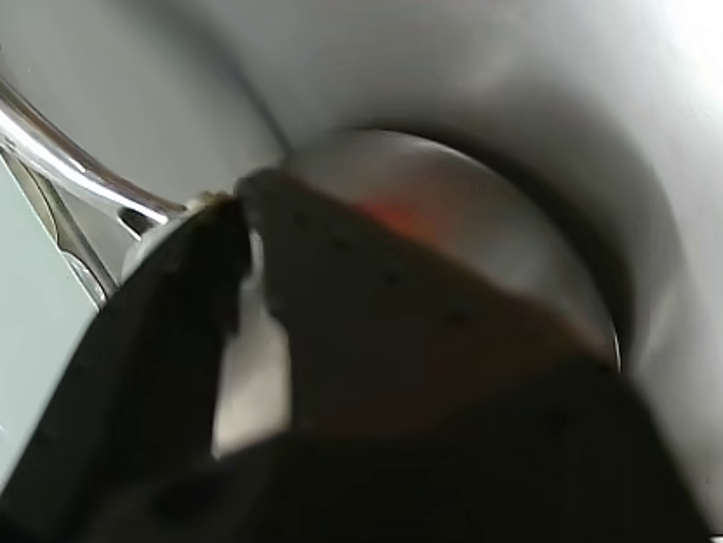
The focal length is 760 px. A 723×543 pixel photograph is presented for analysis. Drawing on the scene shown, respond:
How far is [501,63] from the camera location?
25.9 centimetres

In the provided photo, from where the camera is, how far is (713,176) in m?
0.234

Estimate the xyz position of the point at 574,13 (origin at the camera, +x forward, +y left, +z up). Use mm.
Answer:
(230, -73, 86)

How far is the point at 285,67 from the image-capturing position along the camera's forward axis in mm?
319

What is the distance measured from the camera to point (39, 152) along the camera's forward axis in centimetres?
29.4

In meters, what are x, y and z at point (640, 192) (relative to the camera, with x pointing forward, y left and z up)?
(0.256, -0.102, 0.029)

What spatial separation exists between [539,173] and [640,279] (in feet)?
0.190

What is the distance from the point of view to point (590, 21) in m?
0.229

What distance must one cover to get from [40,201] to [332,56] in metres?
0.342

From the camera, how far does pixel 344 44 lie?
294 millimetres

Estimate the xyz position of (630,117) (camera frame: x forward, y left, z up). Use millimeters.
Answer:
(242, -94, 53)

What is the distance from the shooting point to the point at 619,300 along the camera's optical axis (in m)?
0.290

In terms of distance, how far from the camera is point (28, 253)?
55.0cm

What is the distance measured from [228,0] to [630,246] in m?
0.199

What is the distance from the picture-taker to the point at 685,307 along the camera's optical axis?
0.272m

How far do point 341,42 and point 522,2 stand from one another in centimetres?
8.4
